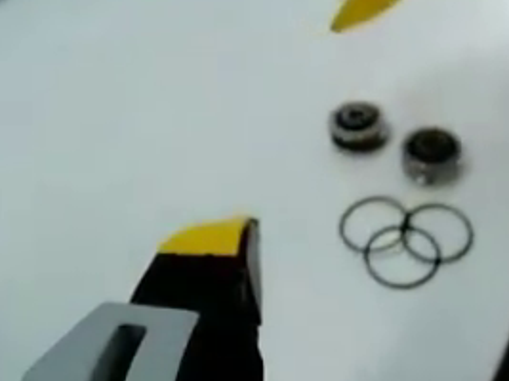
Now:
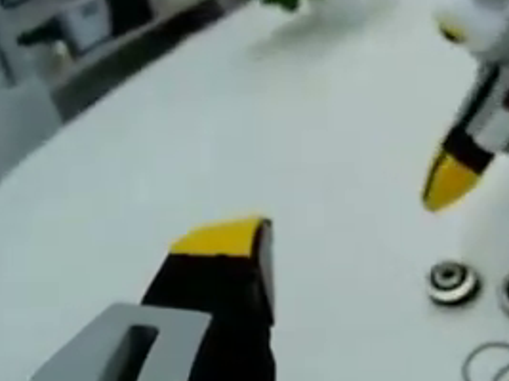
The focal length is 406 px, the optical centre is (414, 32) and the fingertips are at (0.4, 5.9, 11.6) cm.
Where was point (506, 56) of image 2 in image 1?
out of view
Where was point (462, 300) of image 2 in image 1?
[364, 145]
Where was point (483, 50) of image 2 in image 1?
out of view
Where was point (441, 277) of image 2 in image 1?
[348, 115]
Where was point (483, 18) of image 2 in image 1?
out of view
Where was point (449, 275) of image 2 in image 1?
[357, 115]
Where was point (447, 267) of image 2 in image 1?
[357, 108]
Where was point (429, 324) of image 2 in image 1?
[324, 165]
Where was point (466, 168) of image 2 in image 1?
out of view
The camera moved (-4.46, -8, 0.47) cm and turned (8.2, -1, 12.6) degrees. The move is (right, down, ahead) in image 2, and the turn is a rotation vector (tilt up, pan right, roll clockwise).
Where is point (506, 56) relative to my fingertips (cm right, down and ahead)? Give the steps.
In image 1: out of view, so can't triangulate
Estimated depth ≈ 28.8 cm
Right of the camera = (x − centre x) × depth / focal length = (506 − 414) × 28.8 / 406 = 6.5 cm
Down from the camera = (y − centre y) × depth / focal length = (56 − 32) × 28.8 / 406 = 1.7 cm
Offset = (right, down, depth) − fingertips = (6.5, 1.7, 28.8) − (0.4, 5.9, 11.6) = (6.1, -4.2, 17.2) cm
Between the fingers? no
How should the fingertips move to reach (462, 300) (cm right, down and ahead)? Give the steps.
In image 1: (364, 145)
Lens distortion: too large to triangulate
Estimated depth ≈ 25.7 cm
Right of the camera ≈ 3.6 cm
Down from the camera ≈ 20.2 cm
Offset = (right, down, depth) − fingertips = (3.6, 20.2, 25.7) − (0.4, 5.9, 11.6) = (3.2, 14.3, 14.1) cm
Between the fingers? no
